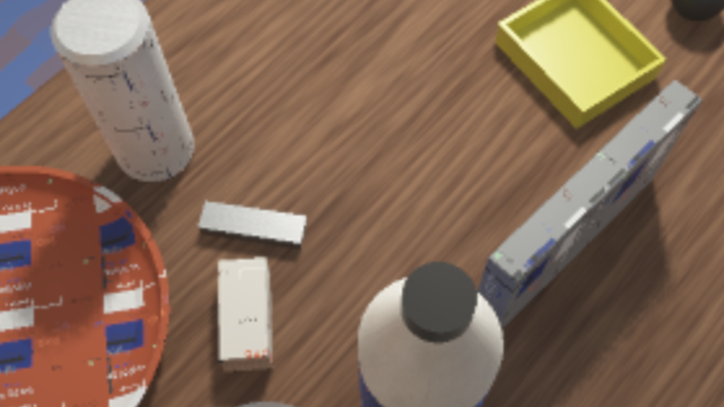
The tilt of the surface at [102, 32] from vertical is 90 deg.
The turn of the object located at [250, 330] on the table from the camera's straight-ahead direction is 3 deg.
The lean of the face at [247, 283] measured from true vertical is 90 deg.
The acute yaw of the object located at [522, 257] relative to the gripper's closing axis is 45 deg.
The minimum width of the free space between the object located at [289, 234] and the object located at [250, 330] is 1.9 centimetres.
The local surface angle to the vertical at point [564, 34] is 90 deg.
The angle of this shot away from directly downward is 28 deg.
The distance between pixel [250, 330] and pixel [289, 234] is 7.3 centimetres.
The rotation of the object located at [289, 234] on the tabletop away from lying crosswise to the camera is 10 deg.
